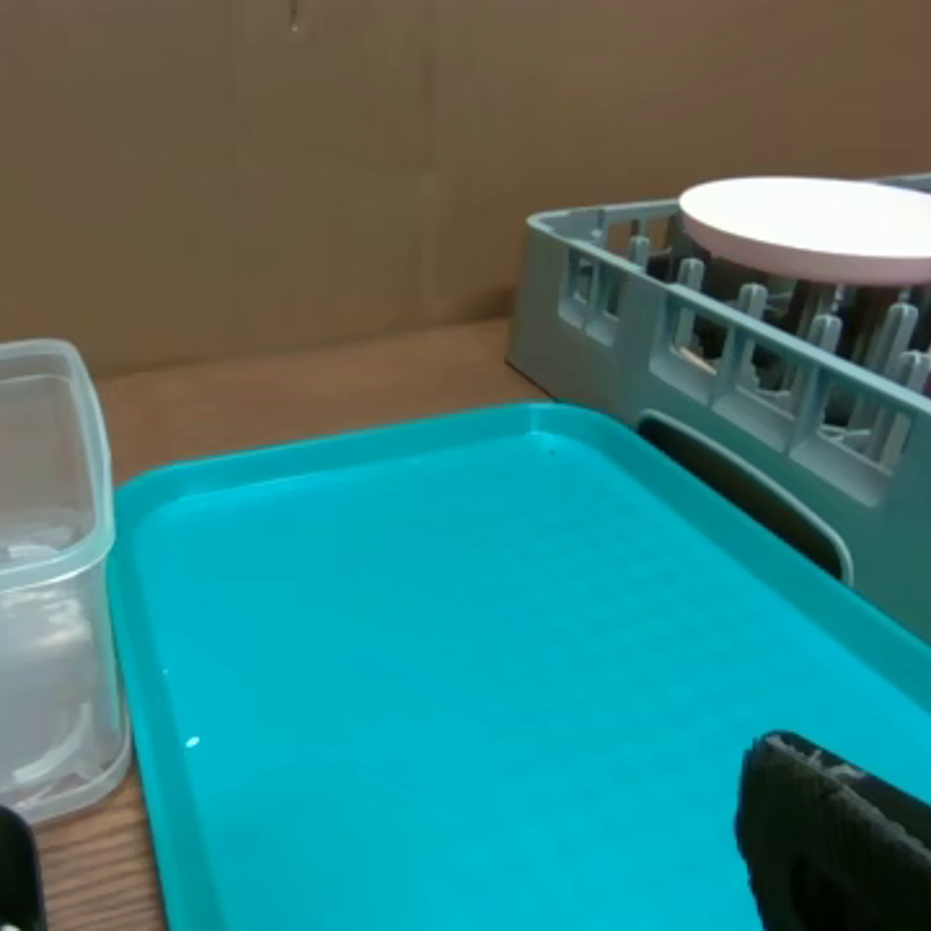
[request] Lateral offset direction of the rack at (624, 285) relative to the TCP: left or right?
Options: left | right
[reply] right
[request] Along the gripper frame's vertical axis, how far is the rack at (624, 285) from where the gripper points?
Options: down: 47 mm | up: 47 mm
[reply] down: 47 mm
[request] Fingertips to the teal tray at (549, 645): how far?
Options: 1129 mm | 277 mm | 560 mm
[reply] 277 mm
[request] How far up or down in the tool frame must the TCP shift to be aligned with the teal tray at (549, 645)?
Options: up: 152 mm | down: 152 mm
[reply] down: 152 mm
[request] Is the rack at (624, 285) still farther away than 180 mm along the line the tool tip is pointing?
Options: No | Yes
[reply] Yes
